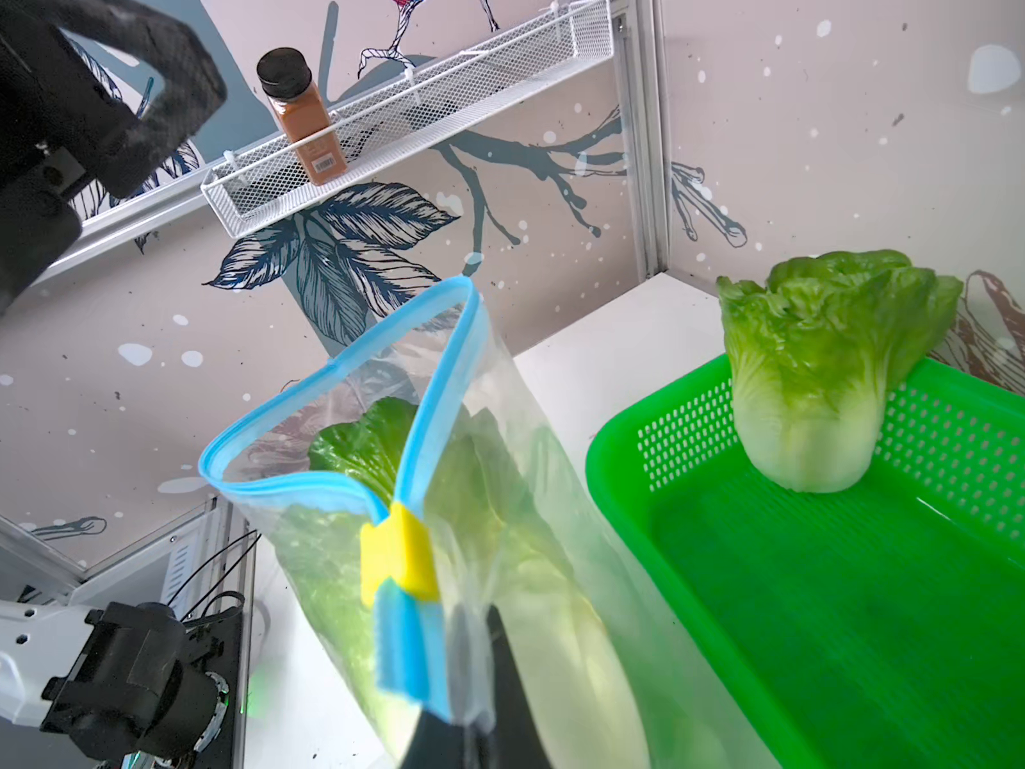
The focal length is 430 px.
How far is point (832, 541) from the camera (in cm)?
34.9
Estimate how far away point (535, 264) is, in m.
0.693
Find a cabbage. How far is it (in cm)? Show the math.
Pixel: (828, 334)
Opposite edges: (836, 252), (863, 474)
Size in the image = sqrt((863 - 836)**2 + (474 - 252)**2) = 224 px
Actual size ~ 16.7 cm
Distance = focal length * actual size / size in the image = 430 * 16.7 / 224 = 32.1 cm
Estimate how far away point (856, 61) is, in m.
0.398
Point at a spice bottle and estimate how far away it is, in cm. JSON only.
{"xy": [286, 75], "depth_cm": 36.4}
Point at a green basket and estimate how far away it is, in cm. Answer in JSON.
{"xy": [879, 610], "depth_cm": 30.8}
